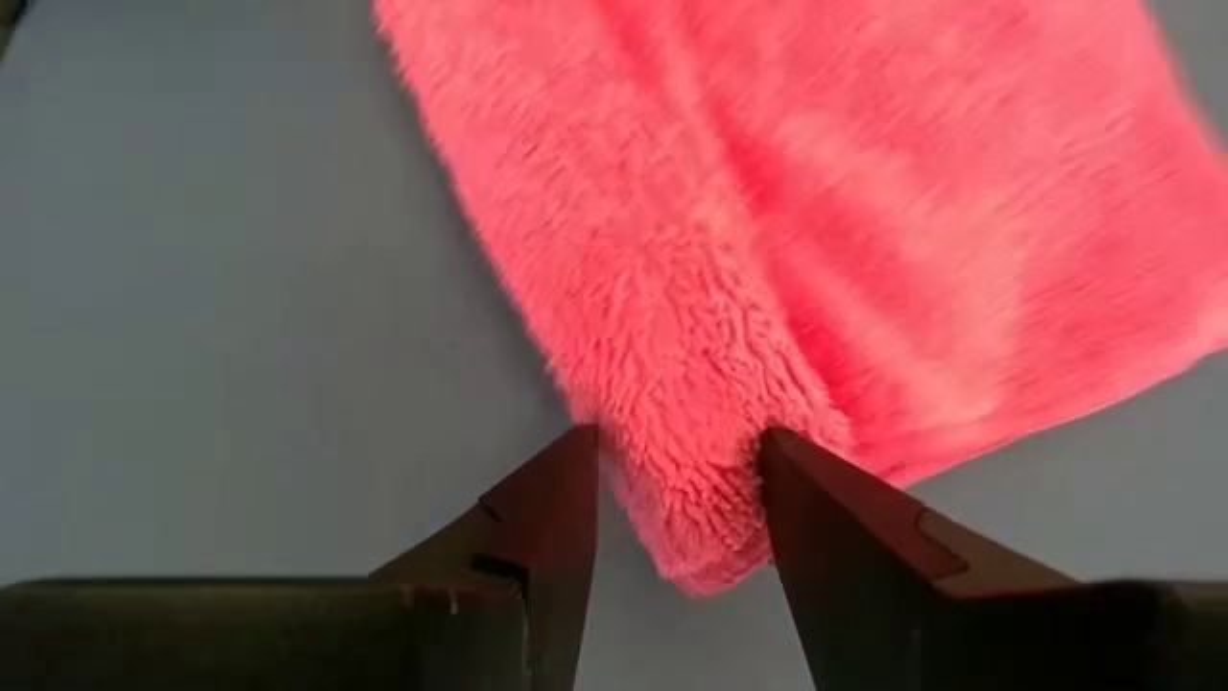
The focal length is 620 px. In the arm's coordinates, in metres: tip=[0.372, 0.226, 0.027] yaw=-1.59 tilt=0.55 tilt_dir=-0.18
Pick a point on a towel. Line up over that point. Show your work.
Towel: at (847, 212)
Spot straight below the gripper: (675, 453)
Offset right in the picture: about 0.038 m
Offset up in the picture: about 0.049 m
Picture right, in the arm's axes = (cos(yaw), sin(yaw)) = (cos(-1.59), sin(-1.59)) = (-0.019, -1.000)
Picture up, in the arm's axes = (-sin(yaw), cos(yaw)) = (1.000, -0.019)
Move = offset right * picture right + offset up * picture up = 0.038 * (-0.019, -1.000) + 0.049 * (1.000, -0.019) = (0.048, -0.039) m
New position = tip + move = (0.372, 0.226) + (0.048, -0.039) = (0.420, 0.187) m
Distance to move = sqrt(0.048^2 + (-0.039)^2) = 0.062 m
Lined up before the move (within 0.02 m)? 0.062 >= 0.02, so no
